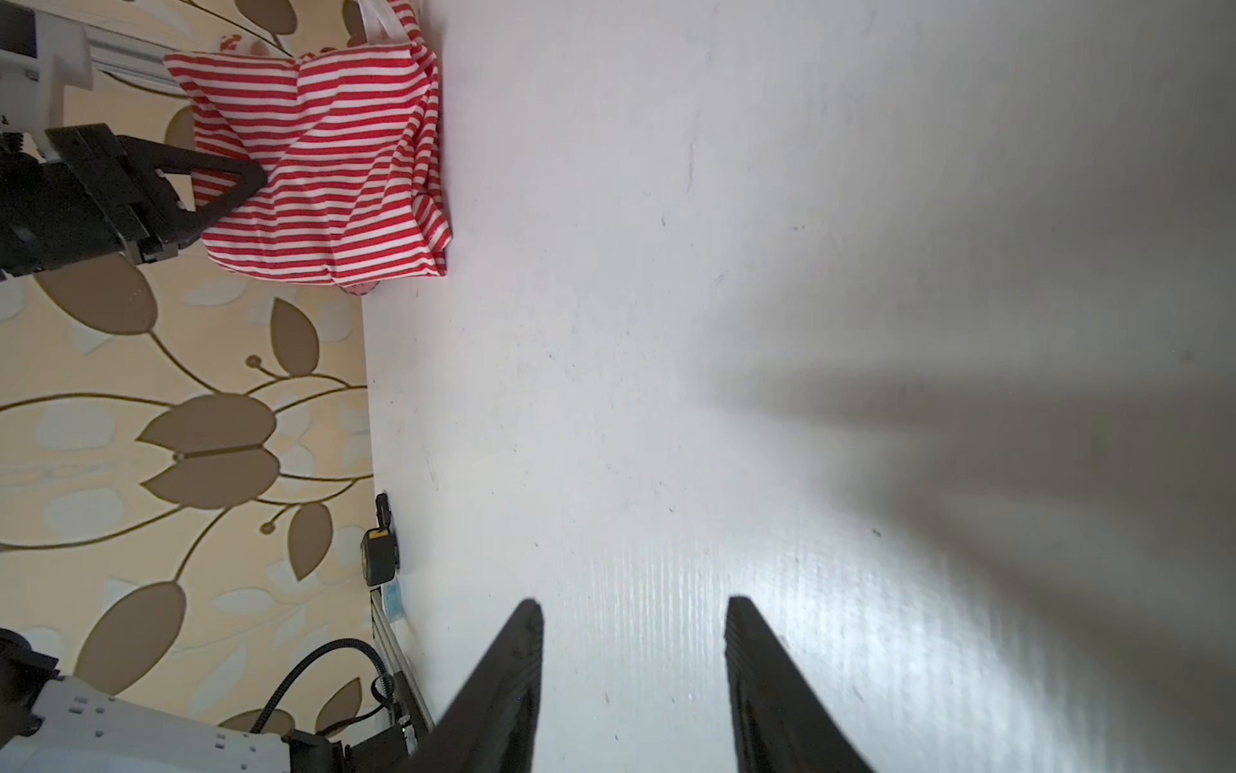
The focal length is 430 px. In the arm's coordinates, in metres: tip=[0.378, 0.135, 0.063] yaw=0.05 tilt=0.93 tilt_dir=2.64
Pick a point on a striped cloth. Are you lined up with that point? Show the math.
Striped cloth: pixel (332, 116)
Spot straight below the gripper: (763, 550)
Error right in the image ≈ -0.351 m
Error up in the image ≈ 0.240 m
Image right, in the arm's axes = (cos(yaw), sin(yaw)) = (cos(0.05), sin(0.05)) = (0.999, 0.050)
Image up, in the arm's axes = (-sin(yaw), cos(yaw)) = (-0.050, 0.999)
Move = error right × image right + error up × image up = -0.351 × (0.999, 0.050) + 0.240 × (-0.050, 0.999) = (-0.363, 0.222) m
Goal = tip + move = (0.378, 0.135) + (-0.363, 0.222) = (0.015, 0.357) m
Distance to move = √((-0.363)² + 0.222²) = 0.426 m
Lined up (within 0.02 m)? 0.426 ≥ 0.02, so no
